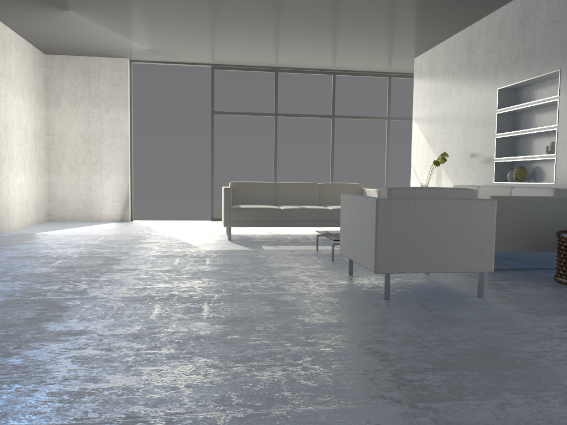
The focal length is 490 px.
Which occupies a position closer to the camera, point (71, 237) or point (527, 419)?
point (527, 419)

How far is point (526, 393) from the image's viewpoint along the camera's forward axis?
5.34 ft

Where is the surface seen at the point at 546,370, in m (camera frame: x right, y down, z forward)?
(0.98, 0.59, 1.83)

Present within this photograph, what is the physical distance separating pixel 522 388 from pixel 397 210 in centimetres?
133

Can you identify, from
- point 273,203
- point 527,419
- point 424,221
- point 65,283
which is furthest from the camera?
point 273,203

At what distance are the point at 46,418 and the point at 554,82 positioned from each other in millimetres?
4868

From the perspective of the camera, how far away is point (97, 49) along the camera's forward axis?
698cm

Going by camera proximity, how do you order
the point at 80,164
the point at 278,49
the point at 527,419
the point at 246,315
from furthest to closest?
the point at 80,164
the point at 278,49
the point at 246,315
the point at 527,419

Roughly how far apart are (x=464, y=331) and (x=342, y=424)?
1.12 metres

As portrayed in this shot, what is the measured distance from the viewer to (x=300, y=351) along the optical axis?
78.4 inches

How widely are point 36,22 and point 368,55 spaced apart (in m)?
4.34

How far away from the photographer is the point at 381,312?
2.60 m

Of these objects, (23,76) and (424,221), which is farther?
(23,76)

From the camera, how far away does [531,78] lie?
4579 mm

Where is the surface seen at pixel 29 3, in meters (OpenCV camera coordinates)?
(-2.66, -2.19, 5.15)

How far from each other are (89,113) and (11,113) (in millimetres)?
1463

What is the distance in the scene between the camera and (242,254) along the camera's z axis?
453cm

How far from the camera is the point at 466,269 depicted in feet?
9.59

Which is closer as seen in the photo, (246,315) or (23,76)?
(246,315)

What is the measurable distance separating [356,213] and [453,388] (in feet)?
5.40

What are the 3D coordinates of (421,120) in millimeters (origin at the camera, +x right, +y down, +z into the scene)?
(1967, -1305, 6991)

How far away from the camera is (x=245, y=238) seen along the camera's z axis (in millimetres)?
5745

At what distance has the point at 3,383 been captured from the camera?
165cm
